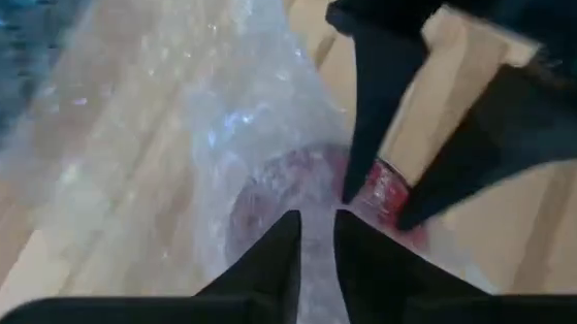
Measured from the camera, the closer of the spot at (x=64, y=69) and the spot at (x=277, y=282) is the spot at (x=277, y=282).
